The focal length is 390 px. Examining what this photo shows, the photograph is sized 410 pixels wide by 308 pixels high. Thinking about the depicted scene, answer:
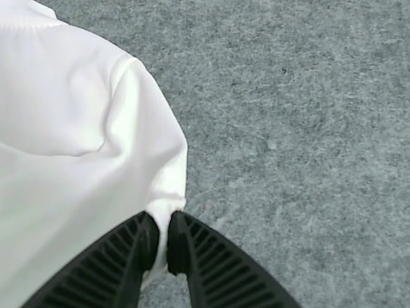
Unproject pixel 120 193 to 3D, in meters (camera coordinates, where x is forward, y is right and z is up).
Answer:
(0.156, -0.034, -0.016)

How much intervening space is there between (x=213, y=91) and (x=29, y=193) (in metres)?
0.097

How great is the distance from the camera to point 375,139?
0.612 feet

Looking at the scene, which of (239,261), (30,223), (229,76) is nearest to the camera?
(239,261)

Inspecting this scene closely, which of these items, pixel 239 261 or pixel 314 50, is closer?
pixel 239 261

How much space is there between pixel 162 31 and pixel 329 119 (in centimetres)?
9.8

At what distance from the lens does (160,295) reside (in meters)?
0.162

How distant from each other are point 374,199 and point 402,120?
4.4cm

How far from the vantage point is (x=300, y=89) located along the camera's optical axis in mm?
195

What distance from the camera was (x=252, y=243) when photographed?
17.0cm

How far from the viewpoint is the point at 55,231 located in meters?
0.150

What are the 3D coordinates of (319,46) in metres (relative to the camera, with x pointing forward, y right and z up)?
(0.203, 0.060, 0.056)

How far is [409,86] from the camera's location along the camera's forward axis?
0.196 meters

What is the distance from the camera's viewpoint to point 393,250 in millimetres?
170

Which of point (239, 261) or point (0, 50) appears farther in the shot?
point (0, 50)

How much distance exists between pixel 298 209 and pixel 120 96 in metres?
0.093

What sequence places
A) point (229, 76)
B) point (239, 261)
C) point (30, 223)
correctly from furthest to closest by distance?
1. point (229, 76)
2. point (30, 223)
3. point (239, 261)

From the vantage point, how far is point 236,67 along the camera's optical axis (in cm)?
20.0

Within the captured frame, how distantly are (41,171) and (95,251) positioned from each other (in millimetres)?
71

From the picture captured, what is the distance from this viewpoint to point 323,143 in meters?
0.186

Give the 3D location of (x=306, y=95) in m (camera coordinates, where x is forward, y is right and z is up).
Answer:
(0.194, 0.051, 0.029)

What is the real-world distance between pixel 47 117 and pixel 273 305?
126mm

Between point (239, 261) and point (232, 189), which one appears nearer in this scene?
point (239, 261)
